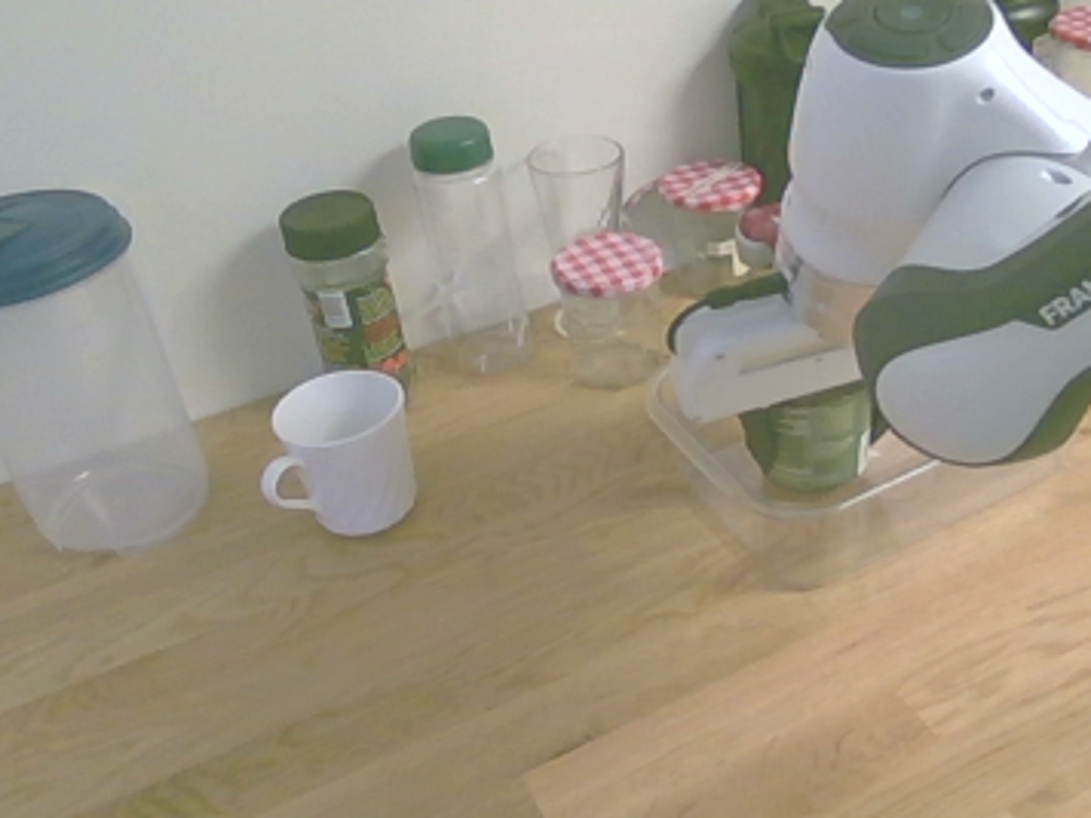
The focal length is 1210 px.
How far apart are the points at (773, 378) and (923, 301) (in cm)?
21.3
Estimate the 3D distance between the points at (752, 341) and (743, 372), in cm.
2.9
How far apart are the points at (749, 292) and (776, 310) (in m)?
0.023
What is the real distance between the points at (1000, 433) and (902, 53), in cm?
16.0
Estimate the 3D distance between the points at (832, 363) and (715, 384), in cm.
7.1
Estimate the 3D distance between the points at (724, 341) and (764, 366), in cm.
4.1
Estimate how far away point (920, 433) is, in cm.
49.8
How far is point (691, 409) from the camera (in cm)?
67.5
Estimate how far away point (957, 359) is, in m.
0.465
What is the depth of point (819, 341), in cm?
66.6
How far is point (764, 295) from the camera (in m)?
0.630
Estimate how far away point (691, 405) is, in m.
0.673
